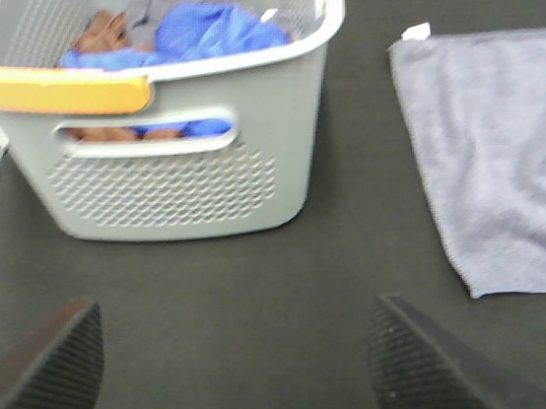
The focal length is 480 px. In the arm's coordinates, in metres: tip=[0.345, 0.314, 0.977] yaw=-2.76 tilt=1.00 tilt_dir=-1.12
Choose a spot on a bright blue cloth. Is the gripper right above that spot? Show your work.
Bright blue cloth: at (197, 31)
Going straight down, the gripper lands: below the picture
Gap right in the picture: about -0.052 m
Gap up in the picture: about 0.395 m
Picture right, in the arm's axes = (cos(yaw), sin(yaw)) = (cos(-2.76), sin(-2.76)) = (-0.928, -0.372)
Picture up, in the arm's axes = (-sin(yaw), cos(yaw)) = (0.372, -0.928)
Move = gap right * picture right + gap up * picture up = -0.052 * (-0.928, -0.372) + 0.395 * (0.372, -0.928) = (0.195, -0.347) m
New position = tip + move = (0.345, 0.314) + (0.195, -0.347) = (0.540, -0.033) m
Distance to move = sqrt(0.195^2 + (-0.347)^2) = 0.398 m
Lined up (within 0.02 m)? 0.398 >= 0.02, so no
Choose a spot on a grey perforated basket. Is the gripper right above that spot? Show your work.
Grey perforated basket: at (237, 181)
Going straight down, the gripper lands: below the picture
Gap right in the picture: about -0.011 m
Gap up in the picture: about 0.188 m
Picture right, in the arm's axes = (cos(yaw), sin(yaw)) = (cos(-2.76), sin(-2.76)) = (-0.928, -0.372)
Picture up, in the arm's axes = (-sin(yaw), cos(yaw)) = (0.372, -0.928)
Move = gap right * picture right + gap up * picture up = -0.011 * (-0.928, -0.372) + 0.188 * (0.372, -0.928) = (0.080, -0.170) m
New position = tip + move = (0.345, 0.314) + (0.080, -0.170) = (0.425, 0.144) m
Distance to move = sqrt(0.080^2 + (-0.170)^2) = 0.188 m
Lined up (within 0.02 m)? 0.188 >= 0.02, so no
